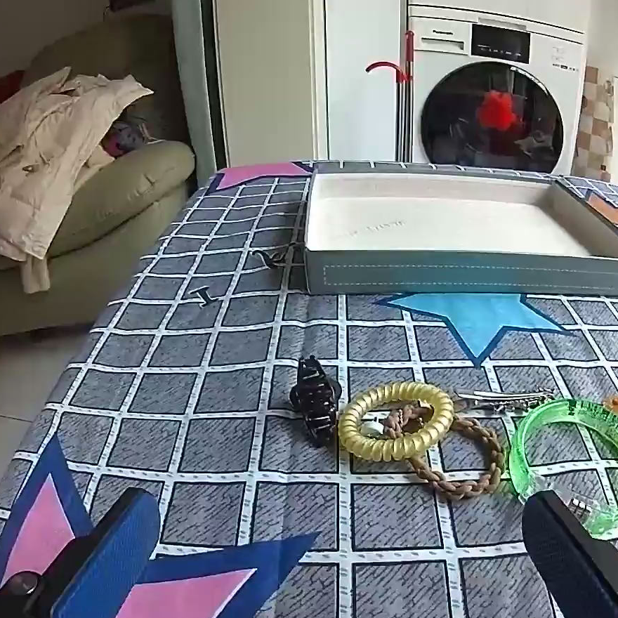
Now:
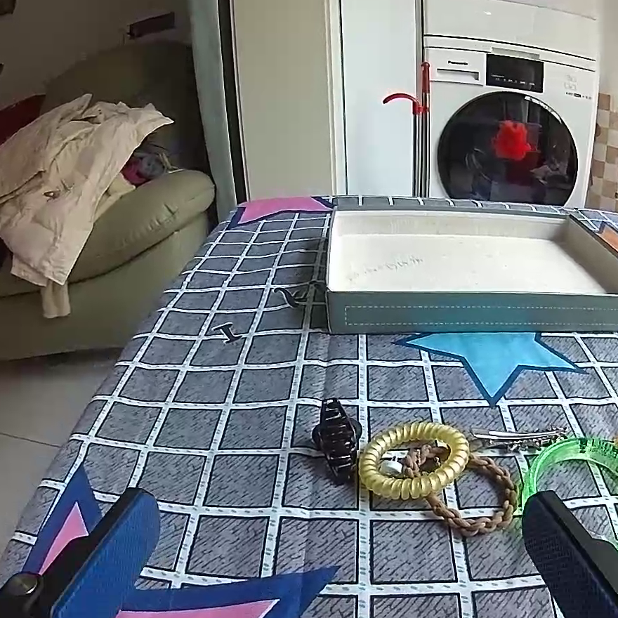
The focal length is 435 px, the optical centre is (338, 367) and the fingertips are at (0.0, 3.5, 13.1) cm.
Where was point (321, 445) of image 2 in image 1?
[299, 406]
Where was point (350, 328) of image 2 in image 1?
[329, 288]
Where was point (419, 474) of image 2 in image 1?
[401, 435]
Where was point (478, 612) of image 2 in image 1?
[466, 580]
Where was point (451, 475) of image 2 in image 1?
[435, 436]
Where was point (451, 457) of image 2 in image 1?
[435, 417]
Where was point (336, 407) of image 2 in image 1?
[314, 367]
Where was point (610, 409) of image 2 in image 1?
[599, 371]
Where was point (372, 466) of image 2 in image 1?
[352, 427]
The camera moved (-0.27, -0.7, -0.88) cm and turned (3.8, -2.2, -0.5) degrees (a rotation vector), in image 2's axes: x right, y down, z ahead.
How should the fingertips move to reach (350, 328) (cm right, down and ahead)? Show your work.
Match in image 1: (329, 288)
Lens distortion: small
With the camera's turn undone = (329, 288) rotated by (-3.8, 2.2, 0.5) degrees = (346, 317)
Shift in y = 317 - 328 = -11 px
Pixels from centre = 317 - 367 = -50 px
Depth = (focal length × move down - pixels from centre × move ahead) / shift = (435 × (-0.7) - (-50) × (-0.88)) / (-11) = (-304.5 - 44) / (-11) = -348.5 / (-11) = 31.7 cm
Right of the camera = (x - centre x) × depth / focal length = (350 - 338) × 31.7 / 435 = 0.9 cm
Down from the camera = (y - centre y) × depth / focal length = (328 - 367) × 31.7 / 435 = -2.8 cm
From the fingertips = (right, down, depth) - fingertips = (0.9, -2.8, 31.7) - (0.0, 3.5, 13.1) = (0.9, -6.3, 18.6) cm
If I closed now, would that point be between the fingertips? no
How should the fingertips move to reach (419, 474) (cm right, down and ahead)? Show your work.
Match in image 1: (401, 435)
Lens distortion: small
With the camera's turn undone = (401, 435) rotated by (-3.8, 2.2, 0.5) degrees = (418, 466)
Shift in y = 466 - 474 = -8 px, too small to triangulate
Estimated depth ≈ 20.4 cm
Right of the camera ≈ 4.0 cm
Down from the camera ≈ 5.2 cm
From the fingertips = (right, down, depth) - fingertips = (4.0, 5.2, 20.4) - (0.0, 3.5, 13.1) = (4.0, 1.7, 7.3) cm
If I closed now, would that point be between the fingertips? no
